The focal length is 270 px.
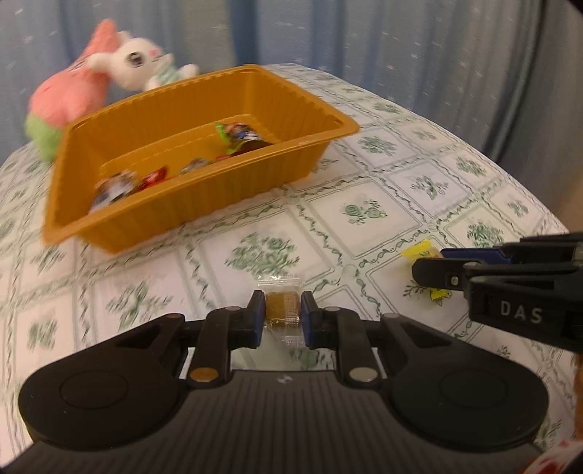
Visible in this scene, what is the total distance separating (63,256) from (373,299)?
274 mm

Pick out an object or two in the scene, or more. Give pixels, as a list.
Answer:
- clear wrapper (282, 308)

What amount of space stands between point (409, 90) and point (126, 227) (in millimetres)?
898

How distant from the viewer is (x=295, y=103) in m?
0.274

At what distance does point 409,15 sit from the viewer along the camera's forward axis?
55.5cm

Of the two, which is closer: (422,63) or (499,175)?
(499,175)

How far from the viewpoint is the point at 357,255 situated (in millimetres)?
203

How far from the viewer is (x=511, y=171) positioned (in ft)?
2.925

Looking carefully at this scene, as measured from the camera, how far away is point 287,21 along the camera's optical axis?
0.573 metres

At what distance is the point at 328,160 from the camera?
29.0 cm

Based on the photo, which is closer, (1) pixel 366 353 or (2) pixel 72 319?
(1) pixel 366 353

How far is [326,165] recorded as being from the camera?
0.284m

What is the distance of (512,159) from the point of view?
866mm

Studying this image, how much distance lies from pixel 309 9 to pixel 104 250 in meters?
0.740

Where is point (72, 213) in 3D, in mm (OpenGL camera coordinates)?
(-173, 14, -172)

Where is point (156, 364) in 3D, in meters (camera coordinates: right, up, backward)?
(-0.034, -0.035, -0.060)

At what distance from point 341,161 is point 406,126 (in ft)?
0.540

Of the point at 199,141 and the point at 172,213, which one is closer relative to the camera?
the point at 172,213
